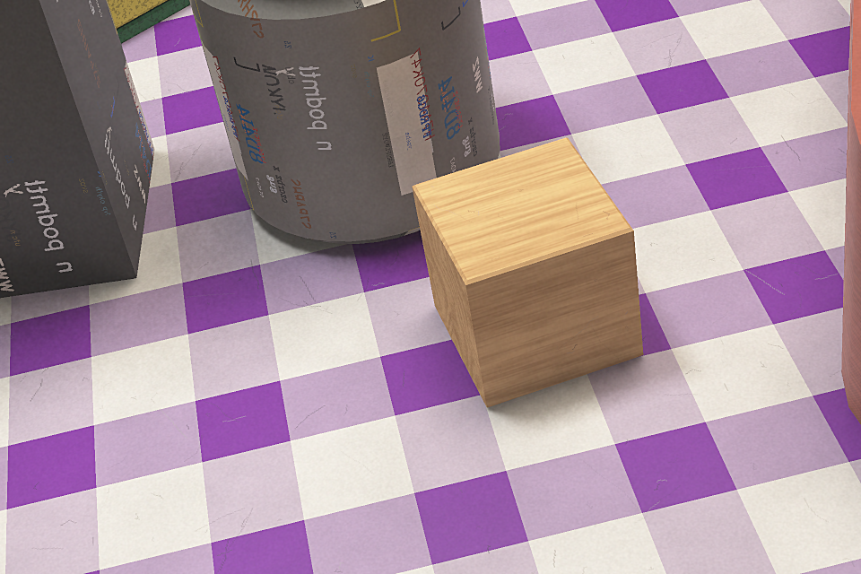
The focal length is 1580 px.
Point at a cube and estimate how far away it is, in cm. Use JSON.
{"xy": [531, 270], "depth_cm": 38.9}
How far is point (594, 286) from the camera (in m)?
0.399
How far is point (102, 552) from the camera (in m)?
0.396
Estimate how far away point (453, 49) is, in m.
0.441
